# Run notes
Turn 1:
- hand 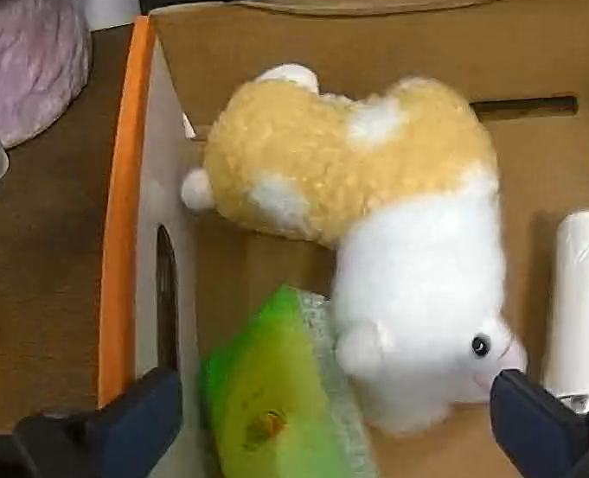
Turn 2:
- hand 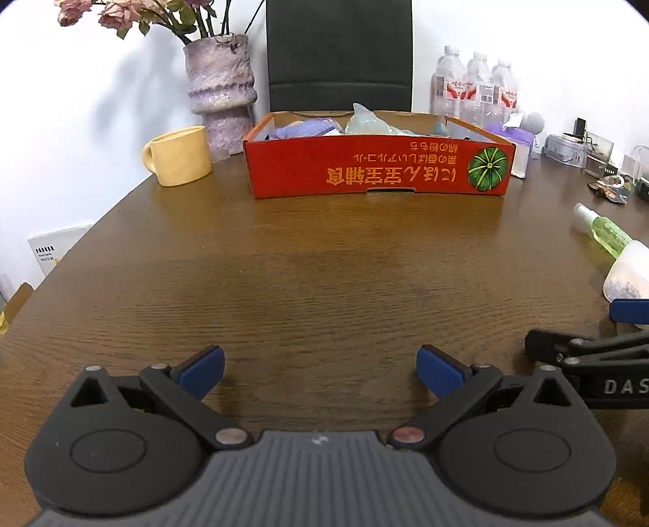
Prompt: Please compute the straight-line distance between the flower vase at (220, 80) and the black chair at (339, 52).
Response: 20.6 centimetres

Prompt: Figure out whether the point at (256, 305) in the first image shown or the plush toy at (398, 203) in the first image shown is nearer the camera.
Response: the plush toy at (398, 203) in the first image shown

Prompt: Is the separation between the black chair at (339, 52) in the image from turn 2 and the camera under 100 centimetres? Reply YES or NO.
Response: YES

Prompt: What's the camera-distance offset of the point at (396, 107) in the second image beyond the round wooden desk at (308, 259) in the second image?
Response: 22.8 centimetres

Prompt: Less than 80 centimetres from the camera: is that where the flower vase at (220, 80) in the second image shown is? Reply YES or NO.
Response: YES

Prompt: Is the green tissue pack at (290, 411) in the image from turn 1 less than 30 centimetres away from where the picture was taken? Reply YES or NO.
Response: YES

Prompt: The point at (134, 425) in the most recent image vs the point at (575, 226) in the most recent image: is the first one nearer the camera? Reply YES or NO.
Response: YES

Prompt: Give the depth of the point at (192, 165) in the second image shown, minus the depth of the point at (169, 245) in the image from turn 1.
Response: 19.4 centimetres

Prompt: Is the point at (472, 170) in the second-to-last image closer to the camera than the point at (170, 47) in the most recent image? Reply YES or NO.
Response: YES

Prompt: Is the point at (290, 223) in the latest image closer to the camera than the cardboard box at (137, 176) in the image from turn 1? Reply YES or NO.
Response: NO

